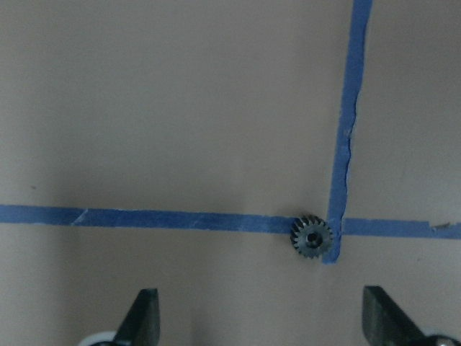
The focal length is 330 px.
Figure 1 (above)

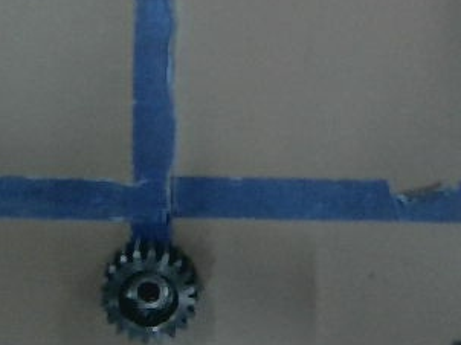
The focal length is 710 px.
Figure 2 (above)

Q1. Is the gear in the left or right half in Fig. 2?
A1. left

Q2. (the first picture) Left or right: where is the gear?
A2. right

